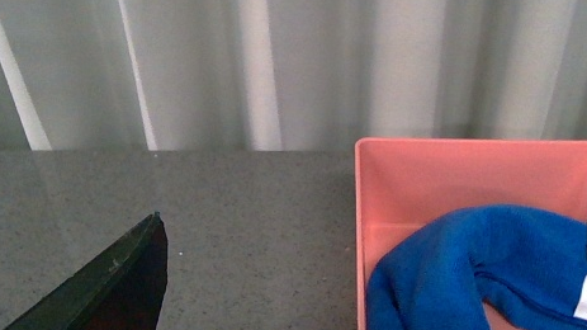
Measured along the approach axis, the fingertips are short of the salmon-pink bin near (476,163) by 0.334m.
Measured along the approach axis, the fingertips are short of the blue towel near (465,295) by 0.171m.
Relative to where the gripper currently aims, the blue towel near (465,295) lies 0.092m right and 0.224m down.
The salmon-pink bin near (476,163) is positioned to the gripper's right.
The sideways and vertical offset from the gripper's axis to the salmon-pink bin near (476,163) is 0.141m right and 0.226m down.
